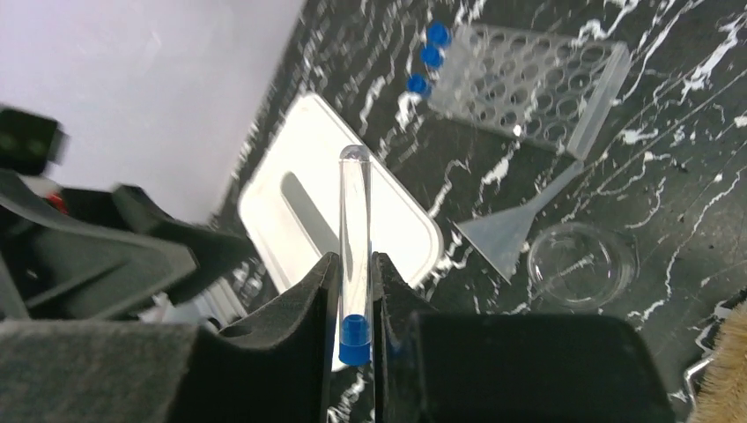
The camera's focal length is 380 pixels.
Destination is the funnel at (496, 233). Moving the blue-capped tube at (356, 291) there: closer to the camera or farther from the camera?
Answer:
Farther
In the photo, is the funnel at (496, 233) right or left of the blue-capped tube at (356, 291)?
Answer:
Right
